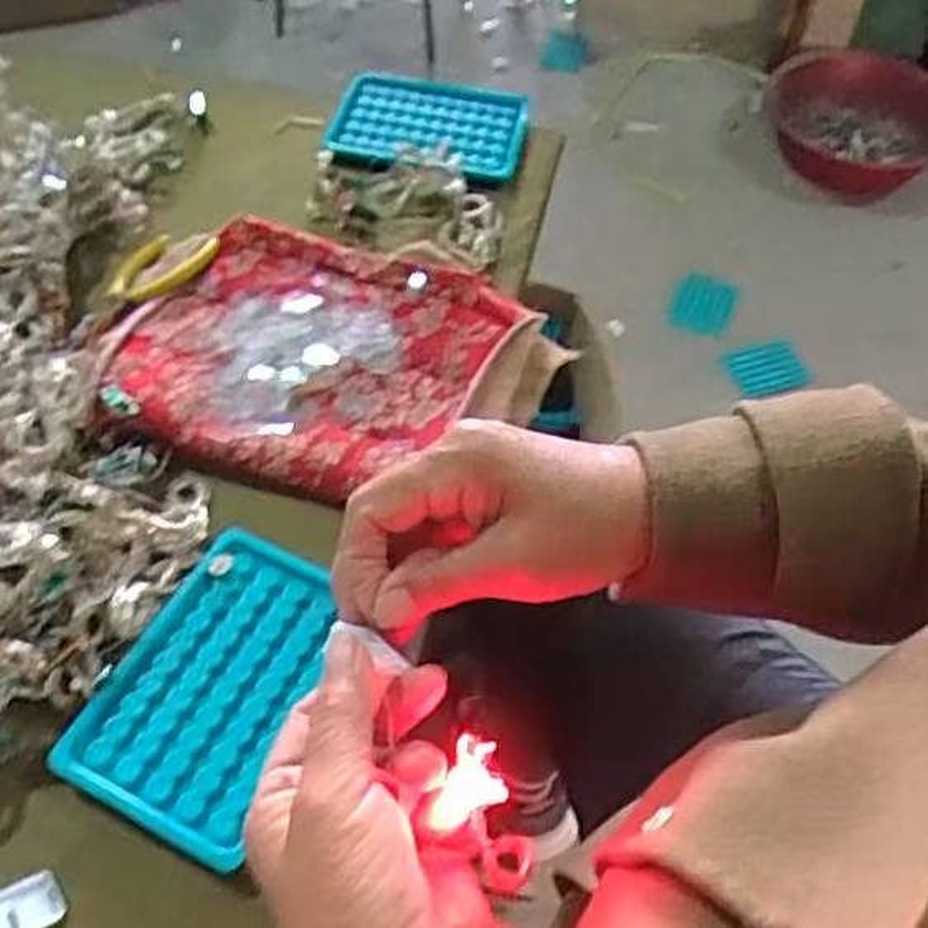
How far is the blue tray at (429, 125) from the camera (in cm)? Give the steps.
Endpoints: (334, 111), (524, 143)
True size: about 13.6 cm
Size in pixels = sqrt((524 - 334)^2 + (143 - 111)^2) = 193 px
Focal length: about 930 px
Distance = focal length * true size / size in pixels = 930 * 13.6 / 193 = 65.5 cm
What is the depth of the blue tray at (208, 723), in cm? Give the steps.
Endpoints: (301, 558), (136, 826)
True size: about 13.9 cm
Size in pixels = sqrt((301 - 136)^2 + (826 - 558)^2) = 315 px
Distance = focal length * true size / size in pixels = 930 * 13.9 / 315 = 41.0 cm
